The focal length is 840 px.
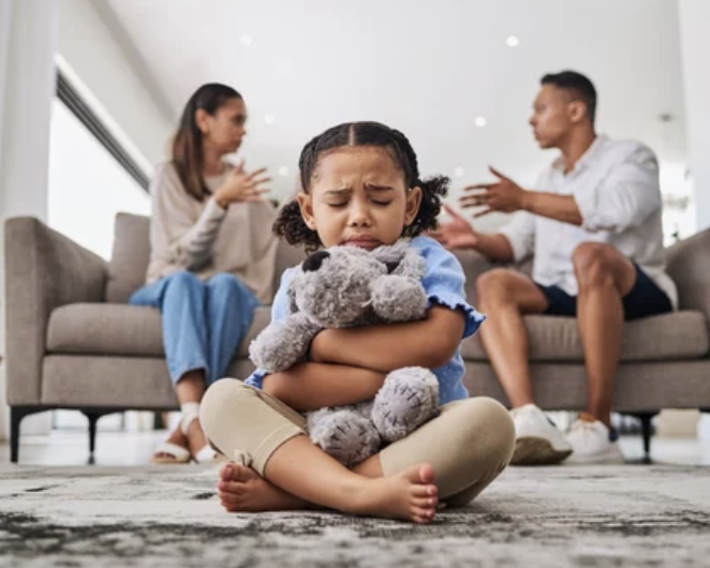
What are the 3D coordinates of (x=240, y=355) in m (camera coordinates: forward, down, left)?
(2.26, 0.19, 0.31)

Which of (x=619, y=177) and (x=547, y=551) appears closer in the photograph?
(x=547, y=551)

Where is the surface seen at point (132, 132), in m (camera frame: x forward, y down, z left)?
(6.83, -1.23, 1.81)

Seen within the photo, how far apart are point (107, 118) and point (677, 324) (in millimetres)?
5048

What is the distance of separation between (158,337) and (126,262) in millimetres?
519

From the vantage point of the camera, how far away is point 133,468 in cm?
185

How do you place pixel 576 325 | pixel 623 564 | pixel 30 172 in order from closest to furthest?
1. pixel 623 564
2. pixel 576 325
3. pixel 30 172

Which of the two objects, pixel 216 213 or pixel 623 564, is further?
pixel 216 213

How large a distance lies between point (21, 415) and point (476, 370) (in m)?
1.22

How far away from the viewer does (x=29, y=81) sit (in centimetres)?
380

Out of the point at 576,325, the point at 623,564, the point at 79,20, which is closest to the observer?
the point at 623,564

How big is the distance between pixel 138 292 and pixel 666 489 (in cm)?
160

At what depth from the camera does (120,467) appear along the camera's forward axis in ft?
6.20

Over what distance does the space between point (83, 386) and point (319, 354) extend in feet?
4.77

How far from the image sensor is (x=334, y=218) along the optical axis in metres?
0.96

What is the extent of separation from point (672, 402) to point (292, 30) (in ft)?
14.3

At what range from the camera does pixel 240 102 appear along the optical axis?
261cm

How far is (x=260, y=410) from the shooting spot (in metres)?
0.91

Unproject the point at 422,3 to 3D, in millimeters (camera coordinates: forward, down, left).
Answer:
(5520, -1840, -440)

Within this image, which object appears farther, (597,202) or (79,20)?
(79,20)

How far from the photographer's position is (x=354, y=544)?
0.64 meters

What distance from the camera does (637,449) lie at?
357 cm

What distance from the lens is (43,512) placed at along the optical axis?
0.88 meters
